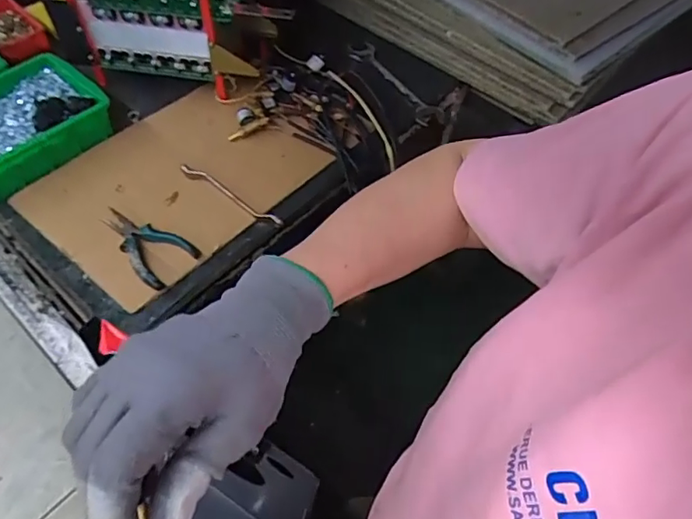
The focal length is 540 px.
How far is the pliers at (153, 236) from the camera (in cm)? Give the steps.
Edges: (109, 208), (201, 256)
Physical size across the line of sight ≈ 14.2 cm
Size in the image = √((201 − 109)² + (256 − 208)²) = 104 px
Depth = focal length × physical size ÷ size in the image = 540 × 14.2 ÷ 104 = 73.7 cm
